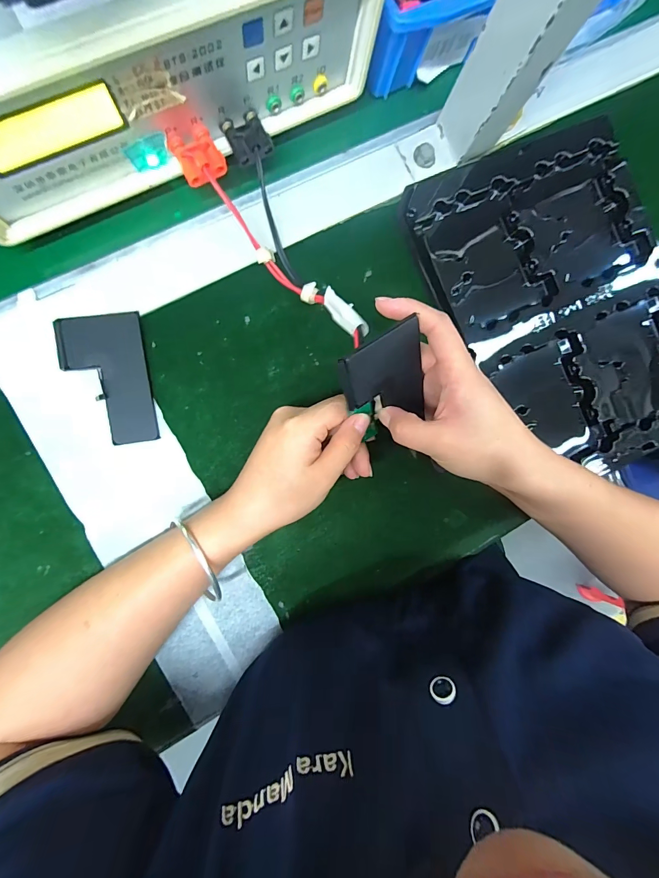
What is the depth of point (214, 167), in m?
0.223
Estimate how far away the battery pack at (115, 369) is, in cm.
26.9
